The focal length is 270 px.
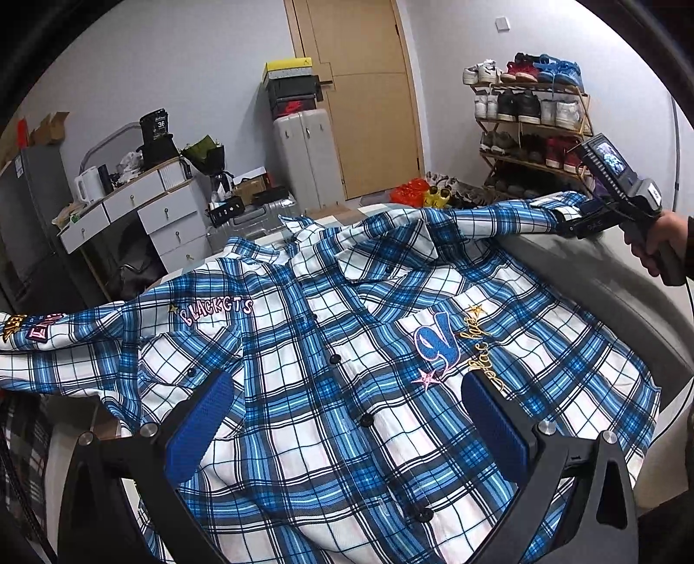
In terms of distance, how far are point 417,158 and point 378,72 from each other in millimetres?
808

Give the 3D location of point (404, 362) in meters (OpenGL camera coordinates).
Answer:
(0.054, -0.065, -0.243)

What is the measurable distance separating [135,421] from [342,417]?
22.6cm

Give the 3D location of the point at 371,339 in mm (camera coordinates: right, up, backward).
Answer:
(25, -47, -273)

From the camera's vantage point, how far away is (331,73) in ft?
4.530

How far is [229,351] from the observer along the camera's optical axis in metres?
0.282

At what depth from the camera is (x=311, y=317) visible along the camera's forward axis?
1.032 feet

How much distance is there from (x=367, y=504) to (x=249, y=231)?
1.196m

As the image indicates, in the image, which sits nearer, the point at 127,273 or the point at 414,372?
the point at 414,372

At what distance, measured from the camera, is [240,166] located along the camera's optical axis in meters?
1.497

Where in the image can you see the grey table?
(586, 269)

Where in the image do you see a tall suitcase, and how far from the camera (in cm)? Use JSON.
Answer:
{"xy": [304, 156], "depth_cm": 125.4}

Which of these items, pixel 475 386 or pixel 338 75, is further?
pixel 338 75

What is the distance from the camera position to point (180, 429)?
0.063 m

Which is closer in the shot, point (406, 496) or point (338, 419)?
point (406, 496)

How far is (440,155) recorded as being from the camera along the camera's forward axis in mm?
1851

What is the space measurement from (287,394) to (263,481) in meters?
0.092

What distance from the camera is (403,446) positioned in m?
0.177

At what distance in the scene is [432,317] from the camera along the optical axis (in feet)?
0.920
